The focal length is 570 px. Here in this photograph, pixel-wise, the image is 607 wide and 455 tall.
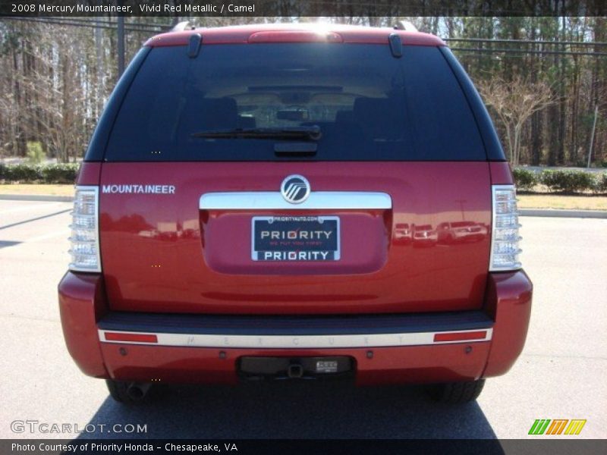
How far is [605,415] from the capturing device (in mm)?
3270

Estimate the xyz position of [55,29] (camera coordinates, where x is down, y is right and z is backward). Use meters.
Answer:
(-10.63, -13.36, -30.75)

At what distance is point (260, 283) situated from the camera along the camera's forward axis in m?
2.39

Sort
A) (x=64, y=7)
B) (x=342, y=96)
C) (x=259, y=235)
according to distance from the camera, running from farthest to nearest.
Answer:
(x=64, y=7) > (x=342, y=96) > (x=259, y=235)

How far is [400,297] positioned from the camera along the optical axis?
243 centimetres

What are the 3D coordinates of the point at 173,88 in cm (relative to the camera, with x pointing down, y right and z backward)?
(-63, -59, -260)

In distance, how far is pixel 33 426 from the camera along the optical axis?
3.09 metres

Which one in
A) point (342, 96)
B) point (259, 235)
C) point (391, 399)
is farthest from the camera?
point (391, 399)

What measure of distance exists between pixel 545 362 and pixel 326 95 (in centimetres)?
257

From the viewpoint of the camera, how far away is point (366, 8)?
916 inches

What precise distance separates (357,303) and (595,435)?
1646 millimetres

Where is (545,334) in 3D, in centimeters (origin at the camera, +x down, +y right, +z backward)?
(88, 200, -472)

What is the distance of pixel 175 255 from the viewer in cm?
241

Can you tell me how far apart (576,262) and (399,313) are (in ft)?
20.7

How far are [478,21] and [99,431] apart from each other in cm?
4340

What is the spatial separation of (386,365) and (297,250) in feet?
1.99

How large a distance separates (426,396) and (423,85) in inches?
74.4

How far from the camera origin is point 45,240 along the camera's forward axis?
30.3ft

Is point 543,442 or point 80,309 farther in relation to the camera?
point 543,442

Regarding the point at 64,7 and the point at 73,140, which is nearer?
the point at 64,7

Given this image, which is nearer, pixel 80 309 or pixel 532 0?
pixel 80 309

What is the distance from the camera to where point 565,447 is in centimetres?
292

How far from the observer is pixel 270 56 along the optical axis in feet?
8.98
